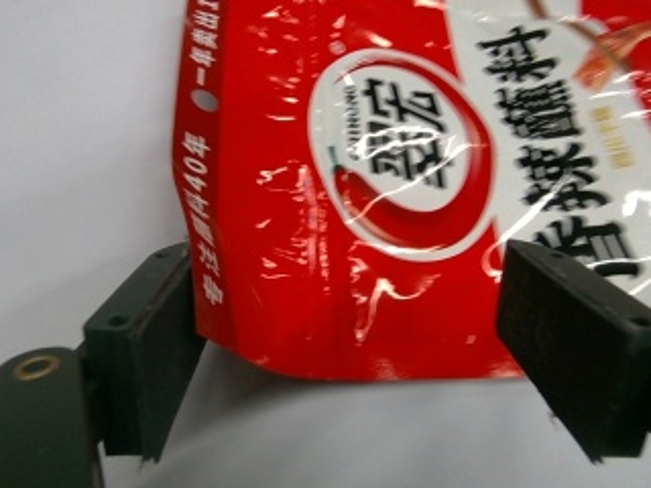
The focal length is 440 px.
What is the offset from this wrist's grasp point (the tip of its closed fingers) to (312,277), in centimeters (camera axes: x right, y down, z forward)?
(-0.8, 0.2, 0.9)

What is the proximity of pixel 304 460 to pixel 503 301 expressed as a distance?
60 millimetres

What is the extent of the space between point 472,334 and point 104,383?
0.315 feet

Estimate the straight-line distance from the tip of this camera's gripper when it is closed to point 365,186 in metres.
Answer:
0.04

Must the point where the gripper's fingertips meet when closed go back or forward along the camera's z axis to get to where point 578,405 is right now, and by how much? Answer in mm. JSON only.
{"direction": "back", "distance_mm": 39}

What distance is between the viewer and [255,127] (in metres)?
0.14

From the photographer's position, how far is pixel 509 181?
0.486 feet

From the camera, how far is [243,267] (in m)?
0.12

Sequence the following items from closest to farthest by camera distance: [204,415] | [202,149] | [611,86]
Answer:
[204,415] < [202,149] < [611,86]

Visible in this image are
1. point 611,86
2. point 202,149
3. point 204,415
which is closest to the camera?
point 204,415

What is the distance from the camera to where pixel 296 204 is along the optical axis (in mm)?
131

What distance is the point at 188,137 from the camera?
0.418 ft

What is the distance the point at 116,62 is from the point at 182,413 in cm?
12.7

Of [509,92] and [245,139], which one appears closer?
[245,139]

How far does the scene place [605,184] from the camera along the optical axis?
0.485ft

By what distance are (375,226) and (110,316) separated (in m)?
0.08

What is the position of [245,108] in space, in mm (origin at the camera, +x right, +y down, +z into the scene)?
(-26, -43, 140)

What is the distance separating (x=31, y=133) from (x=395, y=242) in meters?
0.12

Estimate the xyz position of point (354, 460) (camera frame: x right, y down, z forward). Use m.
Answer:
(0.007, 0.053, 0.108)

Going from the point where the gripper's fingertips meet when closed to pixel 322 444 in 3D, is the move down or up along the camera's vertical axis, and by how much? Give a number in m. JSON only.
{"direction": "down", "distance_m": 0.042}

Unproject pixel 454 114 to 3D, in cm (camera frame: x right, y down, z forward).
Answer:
(4.5, -4.6, 15.8)

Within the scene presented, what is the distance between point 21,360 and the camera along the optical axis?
0.205ft

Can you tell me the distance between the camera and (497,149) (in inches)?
6.03

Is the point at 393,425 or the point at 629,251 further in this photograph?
the point at 629,251

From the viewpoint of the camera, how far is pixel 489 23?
0.18 metres

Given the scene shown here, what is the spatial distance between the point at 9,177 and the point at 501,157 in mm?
158

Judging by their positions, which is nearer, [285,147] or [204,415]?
[204,415]
